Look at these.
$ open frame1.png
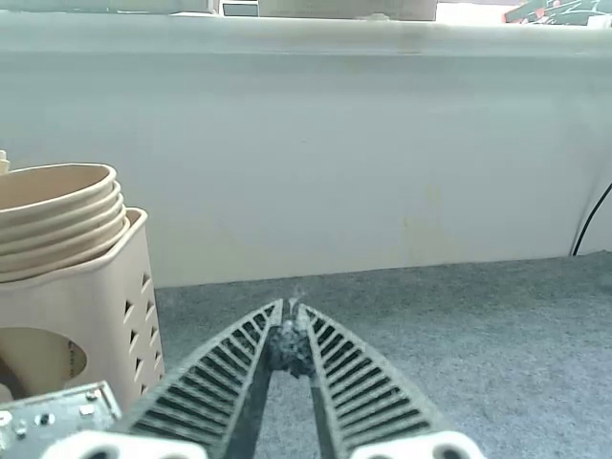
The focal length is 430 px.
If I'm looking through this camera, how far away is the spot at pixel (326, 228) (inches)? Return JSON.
{"value_in": 19}

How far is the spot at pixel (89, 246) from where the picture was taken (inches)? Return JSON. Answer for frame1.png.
{"value_in": 7}

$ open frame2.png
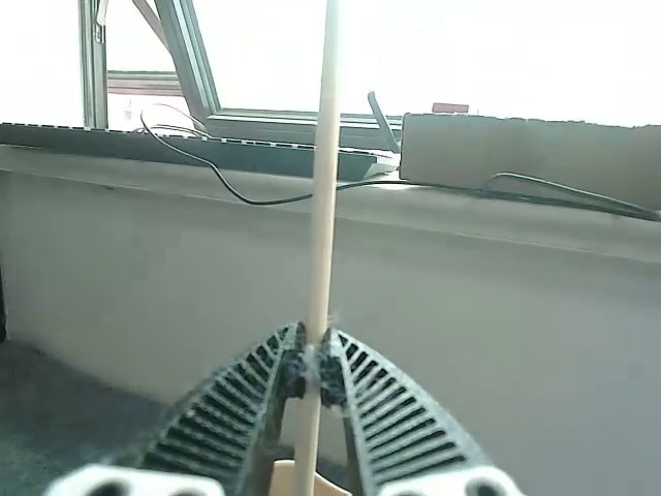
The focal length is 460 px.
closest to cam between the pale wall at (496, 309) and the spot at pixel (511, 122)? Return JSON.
{"value": "spot at pixel (511, 122)"}

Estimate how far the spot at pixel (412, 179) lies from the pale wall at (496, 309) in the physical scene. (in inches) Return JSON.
{"value_in": 5}

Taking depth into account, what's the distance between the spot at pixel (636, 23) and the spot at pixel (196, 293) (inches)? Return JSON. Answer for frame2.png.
{"value_in": 25}

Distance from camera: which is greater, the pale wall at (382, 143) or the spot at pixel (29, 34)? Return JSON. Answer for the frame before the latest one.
{"value": "pale wall at (382, 143)"}

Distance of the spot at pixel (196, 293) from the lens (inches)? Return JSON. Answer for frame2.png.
{"value_in": 19}

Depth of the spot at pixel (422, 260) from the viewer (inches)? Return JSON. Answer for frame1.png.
{"value_in": 21}

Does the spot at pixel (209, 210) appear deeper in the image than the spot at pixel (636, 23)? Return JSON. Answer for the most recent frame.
{"value": false}

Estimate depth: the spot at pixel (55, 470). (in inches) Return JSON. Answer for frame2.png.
{"value_in": 17}

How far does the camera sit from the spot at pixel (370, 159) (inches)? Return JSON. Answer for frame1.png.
{"value_in": 18}

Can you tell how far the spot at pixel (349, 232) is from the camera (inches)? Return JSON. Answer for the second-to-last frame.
{"value_in": 19}

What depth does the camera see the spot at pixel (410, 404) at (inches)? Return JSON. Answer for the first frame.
{"value_in": 4}

